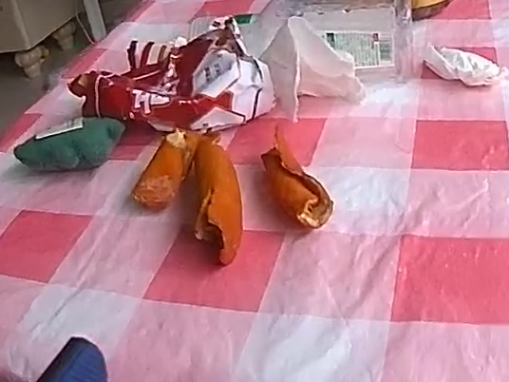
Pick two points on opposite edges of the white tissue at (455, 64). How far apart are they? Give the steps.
Real size ≈ 5.3 cm
Edge pixels: (423, 56), (500, 76)
Size in pixels = √((500 − 423)² + (76 − 56)²) = 80 px
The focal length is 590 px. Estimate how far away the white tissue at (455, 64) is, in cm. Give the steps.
Distance = focal length × real size / size in pixels = 590 × 5.3 / 80 = 39.1 cm
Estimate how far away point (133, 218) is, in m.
0.295
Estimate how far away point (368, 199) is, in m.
0.294
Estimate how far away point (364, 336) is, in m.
0.222
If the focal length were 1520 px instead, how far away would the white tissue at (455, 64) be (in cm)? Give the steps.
Distance = focal length × real size / size in pixels = 1520 × 5.3 / 80 = 100.7 cm
